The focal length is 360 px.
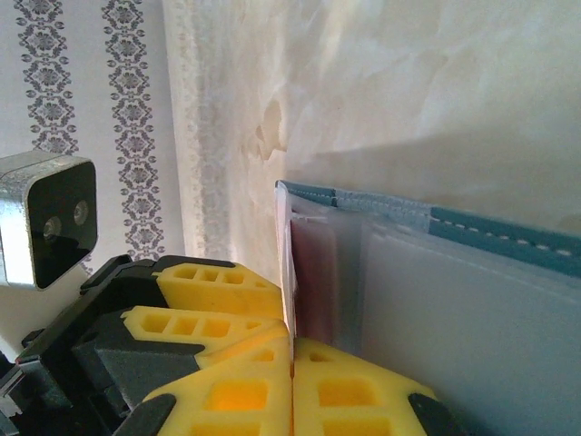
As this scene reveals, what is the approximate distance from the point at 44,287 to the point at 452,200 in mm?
136

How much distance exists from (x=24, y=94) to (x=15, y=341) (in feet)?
2.136

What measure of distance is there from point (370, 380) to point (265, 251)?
141mm

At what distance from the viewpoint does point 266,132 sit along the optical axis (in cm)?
18.6

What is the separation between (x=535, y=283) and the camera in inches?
2.41

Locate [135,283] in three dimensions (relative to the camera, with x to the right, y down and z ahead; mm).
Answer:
(-72, 29, 166)

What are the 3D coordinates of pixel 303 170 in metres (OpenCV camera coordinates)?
(0.005, -0.021, 0.148)

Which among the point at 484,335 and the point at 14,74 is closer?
the point at 484,335

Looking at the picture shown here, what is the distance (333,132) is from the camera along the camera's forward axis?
12.2 cm

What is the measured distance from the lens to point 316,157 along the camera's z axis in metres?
0.136

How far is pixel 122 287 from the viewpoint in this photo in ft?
0.547

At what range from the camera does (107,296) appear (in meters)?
0.159

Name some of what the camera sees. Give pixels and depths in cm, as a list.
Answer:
- cover (508,232): 6.6 cm

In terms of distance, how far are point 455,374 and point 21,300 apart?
0.156 metres

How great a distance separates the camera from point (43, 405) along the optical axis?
12.8cm

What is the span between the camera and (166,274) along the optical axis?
169mm

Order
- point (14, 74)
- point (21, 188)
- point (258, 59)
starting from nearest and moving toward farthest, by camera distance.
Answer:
point (21, 188)
point (258, 59)
point (14, 74)

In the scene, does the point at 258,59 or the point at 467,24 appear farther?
the point at 258,59
